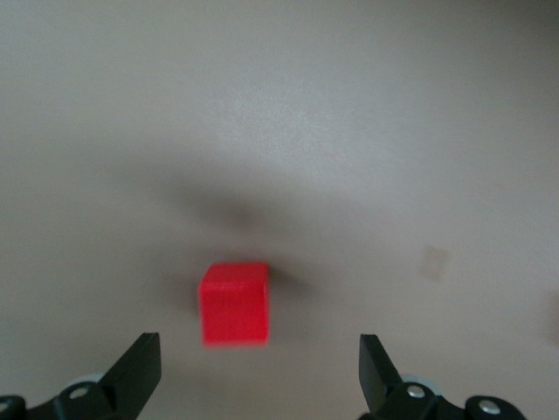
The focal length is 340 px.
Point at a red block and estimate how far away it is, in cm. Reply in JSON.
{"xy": [233, 288], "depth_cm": 24.5}
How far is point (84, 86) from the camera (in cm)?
26.6
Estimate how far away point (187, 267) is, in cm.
29.3
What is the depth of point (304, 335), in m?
0.307
